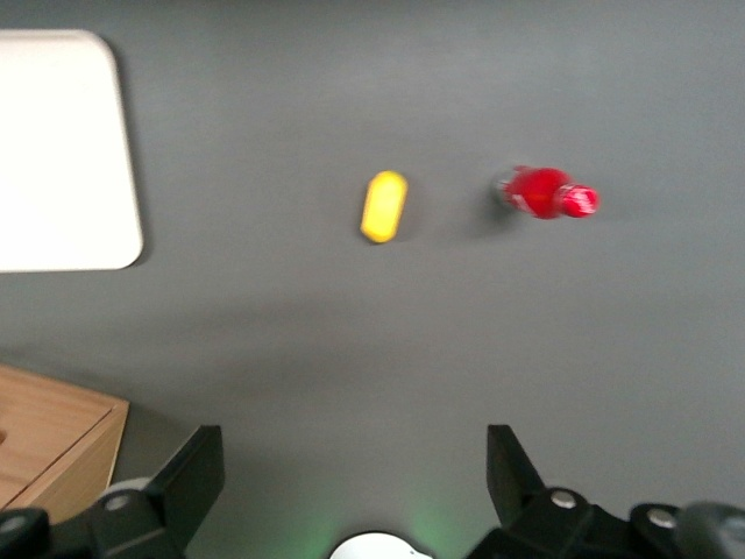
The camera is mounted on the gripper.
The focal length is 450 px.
Looking at the image, is the bottle situated on the gripper's left or right?
Right.
How far ahead of the fingertips, along the gripper's axis, is the bottle?
28.1 cm.
